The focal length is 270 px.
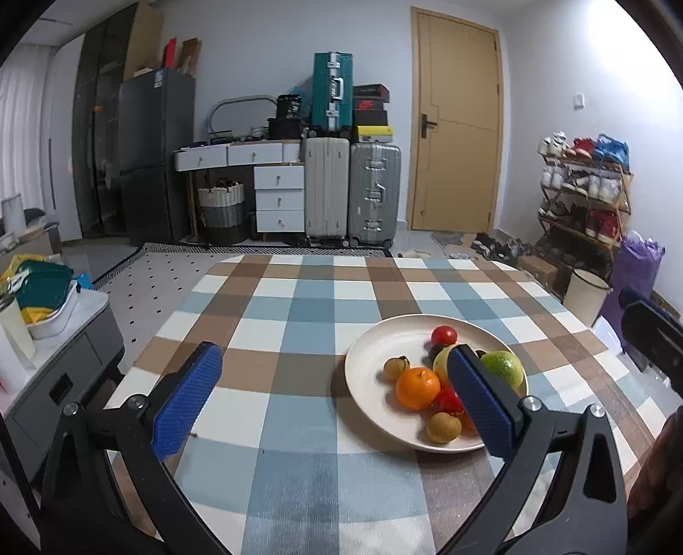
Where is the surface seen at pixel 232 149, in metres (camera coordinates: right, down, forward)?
(-0.835, -0.976, 1.801)

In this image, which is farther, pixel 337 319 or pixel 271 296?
pixel 271 296

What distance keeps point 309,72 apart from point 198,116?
115.9 centimetres

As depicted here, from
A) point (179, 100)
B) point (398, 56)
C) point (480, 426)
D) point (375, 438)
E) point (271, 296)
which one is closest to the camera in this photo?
point (480, 426)

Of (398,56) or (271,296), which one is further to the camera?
(398,56)

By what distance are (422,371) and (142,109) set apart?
262.8 cm

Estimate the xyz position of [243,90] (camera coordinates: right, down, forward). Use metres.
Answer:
(-0.907, -1.733, 1.971)

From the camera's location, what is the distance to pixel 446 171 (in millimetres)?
2460

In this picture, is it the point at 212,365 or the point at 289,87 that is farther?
the point at 289,87

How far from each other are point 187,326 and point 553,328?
0.644 m

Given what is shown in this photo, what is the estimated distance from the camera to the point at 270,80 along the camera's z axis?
1.953m

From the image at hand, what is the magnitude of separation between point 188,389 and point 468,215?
305.8 centimetres

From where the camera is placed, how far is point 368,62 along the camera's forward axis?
1.955m

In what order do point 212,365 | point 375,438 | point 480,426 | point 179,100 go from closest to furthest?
point 480,426, point 212,365, point 375,438, point 179,100

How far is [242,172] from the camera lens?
2114 millimetres

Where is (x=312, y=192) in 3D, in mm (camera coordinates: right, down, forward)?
(-217, -646, 1992)

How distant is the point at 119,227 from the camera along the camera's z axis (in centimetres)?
228.0

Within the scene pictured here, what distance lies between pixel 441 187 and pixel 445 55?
1468 mm

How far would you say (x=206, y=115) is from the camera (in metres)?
2.030

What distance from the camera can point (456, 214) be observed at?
266.5cm

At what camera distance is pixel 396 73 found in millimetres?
2011

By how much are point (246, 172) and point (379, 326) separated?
2182 mm

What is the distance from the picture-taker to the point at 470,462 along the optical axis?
198 mm
